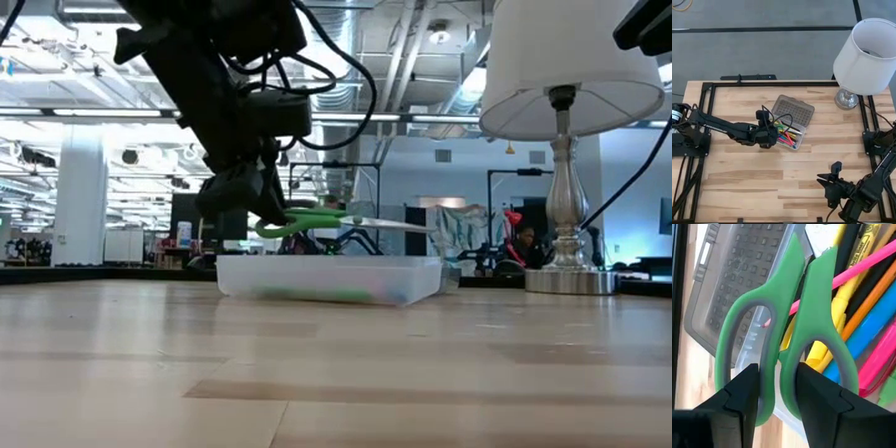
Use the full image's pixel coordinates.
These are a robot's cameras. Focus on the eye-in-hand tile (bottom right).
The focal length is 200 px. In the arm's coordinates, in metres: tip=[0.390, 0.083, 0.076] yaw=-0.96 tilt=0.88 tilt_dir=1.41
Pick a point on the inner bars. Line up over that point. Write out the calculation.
Inner bars: pixel (768, 364)
Spot straight below the gripper: (778, 373)
Error right in the image ≈ 0.001 m
Error up in the image ≈ 0.004 m
Image right, in the arm's axes = (cos(yaw), sin(yaw)) = (cos(-0.96), sin(-0.96)) = (0.574, -0.819)
Image up, in the arm's axes = (-sin(yaw), cos(yaw)) = (0.819, 0.574)
Move = error right × image right + error up × image up = 0.001 × (0.574, -0.819) + 0.004 × (0.819, 0.574) = (0.004, 0.001) m
New position = tip + move = (0.390, 0.083) + (0.004, 0.001) = (0.394, 0.084) m
Length of the move = √(0.004² + 0.001²) = 0.004 m
Lined up before the move (within 0.02 m)? 0.004 < 0.02, so yes
